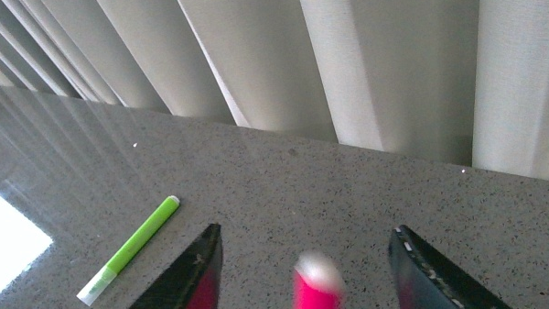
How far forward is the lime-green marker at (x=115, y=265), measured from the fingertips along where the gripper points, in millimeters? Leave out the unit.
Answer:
179
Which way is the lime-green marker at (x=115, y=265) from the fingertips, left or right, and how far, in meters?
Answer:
0.161 to the left
